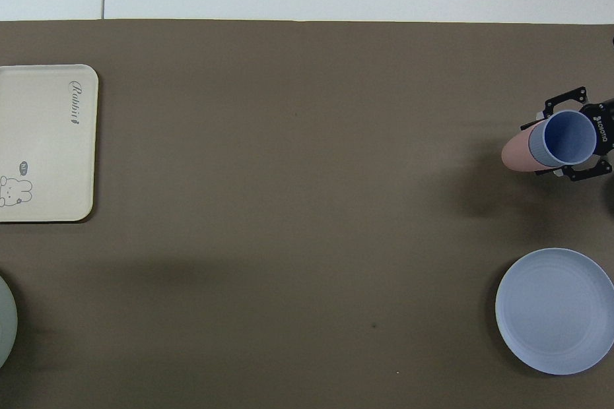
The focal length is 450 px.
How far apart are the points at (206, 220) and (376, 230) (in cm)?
32.2
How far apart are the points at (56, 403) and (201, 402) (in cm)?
25.9
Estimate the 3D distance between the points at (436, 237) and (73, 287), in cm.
68.2
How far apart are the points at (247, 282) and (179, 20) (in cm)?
53.2
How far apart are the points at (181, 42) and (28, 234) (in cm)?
46.9
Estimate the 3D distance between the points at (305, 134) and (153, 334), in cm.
47.2
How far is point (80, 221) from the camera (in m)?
0.848
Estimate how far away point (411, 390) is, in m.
0.820
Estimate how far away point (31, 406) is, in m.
0.813
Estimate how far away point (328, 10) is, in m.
0.910
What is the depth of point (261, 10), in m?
0.912
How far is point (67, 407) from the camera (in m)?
0.811
